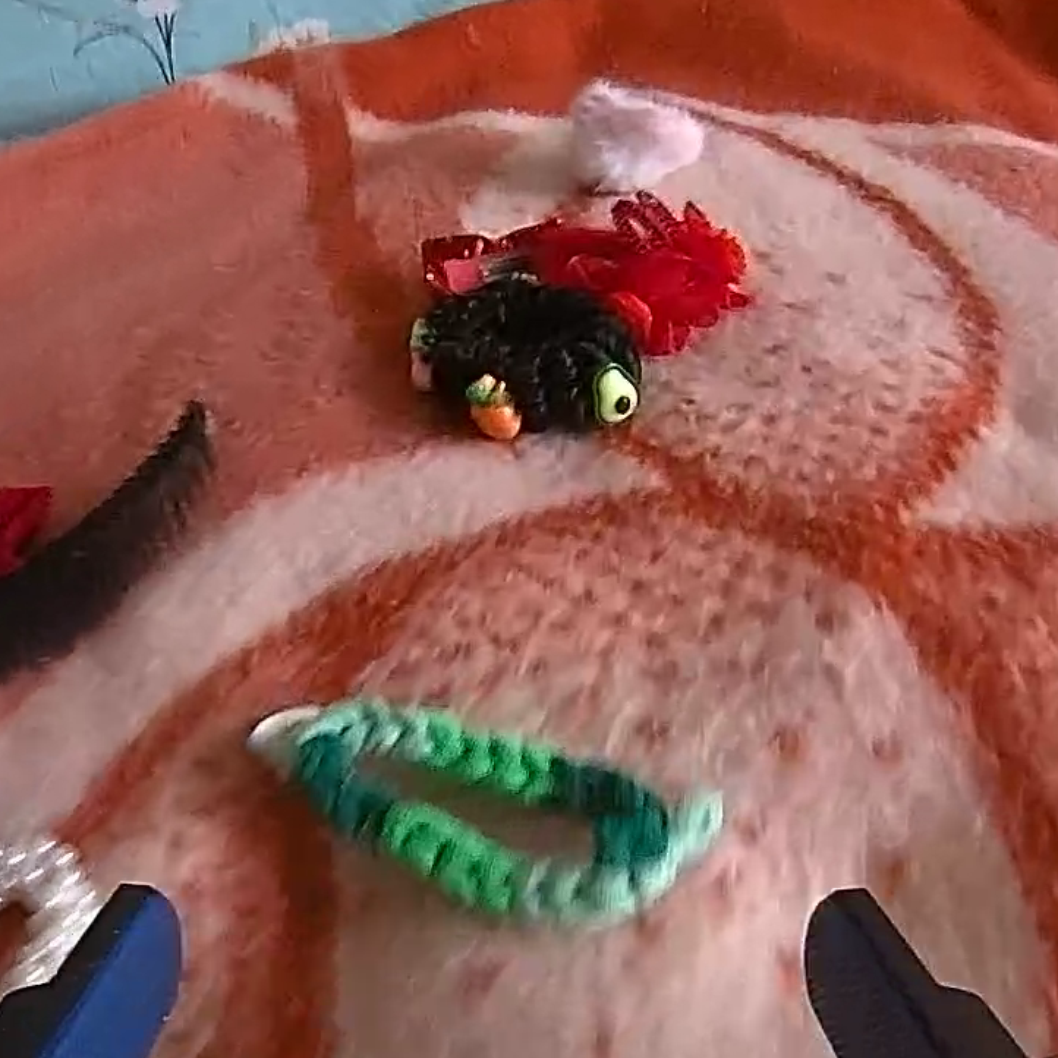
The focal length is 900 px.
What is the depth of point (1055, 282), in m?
0.250
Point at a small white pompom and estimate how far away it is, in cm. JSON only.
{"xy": [626, 135], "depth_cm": 29.5}
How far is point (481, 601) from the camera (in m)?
0.211
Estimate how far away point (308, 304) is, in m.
0.302
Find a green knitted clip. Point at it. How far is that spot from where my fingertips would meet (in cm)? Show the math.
Where the fingertips would meet: pixel (497, 897), depth ≈ 12.9 cm
Green knitted clip: pixel (487, 802), depth ≈ 17.4 cm
Ahead = object depth − fingertip depth = 17.4 − 12.9 = 4.5 cm
Right of the fingertips ≈ -0.2 cm
Down from the fingertips ≈ -0.7 cm
Total distance = √(ahead² + right² + down²) = √(4.5² + (-0.2)² + (-0.7)²) = 4.6 cm
